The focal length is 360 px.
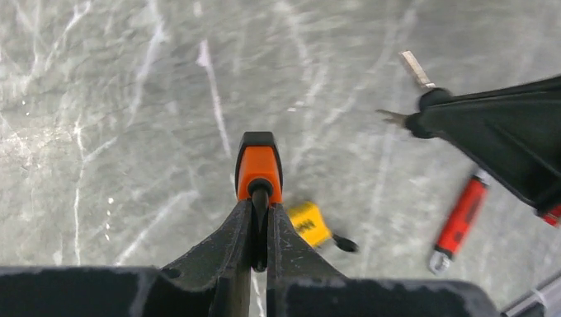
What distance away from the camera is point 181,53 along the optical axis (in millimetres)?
287

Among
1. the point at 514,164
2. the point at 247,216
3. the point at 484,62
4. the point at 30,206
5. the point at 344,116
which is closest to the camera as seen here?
the point at 247,216

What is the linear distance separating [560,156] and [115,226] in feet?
0.976

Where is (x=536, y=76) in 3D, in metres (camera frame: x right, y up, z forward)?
(0.360, 0.115, 0.501)

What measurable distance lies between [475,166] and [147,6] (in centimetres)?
42.4

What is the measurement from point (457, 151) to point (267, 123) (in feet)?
0.859

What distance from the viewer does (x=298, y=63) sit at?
334 millimetres

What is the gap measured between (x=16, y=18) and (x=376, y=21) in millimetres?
308

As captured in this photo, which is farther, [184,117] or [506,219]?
[506,219]

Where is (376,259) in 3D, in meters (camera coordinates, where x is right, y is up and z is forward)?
(0.110, -0.116, 0.404)

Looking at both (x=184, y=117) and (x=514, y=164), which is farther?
(x=184, y=117)

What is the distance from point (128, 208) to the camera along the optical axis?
280mm

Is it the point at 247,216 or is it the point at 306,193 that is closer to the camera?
the point at 247,216

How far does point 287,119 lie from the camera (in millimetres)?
335

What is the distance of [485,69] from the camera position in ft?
1.480

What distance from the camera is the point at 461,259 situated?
472mm

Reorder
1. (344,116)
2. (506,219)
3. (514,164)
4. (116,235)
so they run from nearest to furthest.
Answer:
(514,164) → (116,235) → (344,116) → (506,219)

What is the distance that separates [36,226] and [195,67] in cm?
16.9

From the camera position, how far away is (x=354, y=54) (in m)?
0.360

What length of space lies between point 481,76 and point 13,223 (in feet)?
1.669

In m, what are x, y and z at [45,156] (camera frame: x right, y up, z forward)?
(-0.168, 0.001, 0.252)

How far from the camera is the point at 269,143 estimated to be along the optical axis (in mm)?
175

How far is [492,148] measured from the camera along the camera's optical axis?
0.207 meters
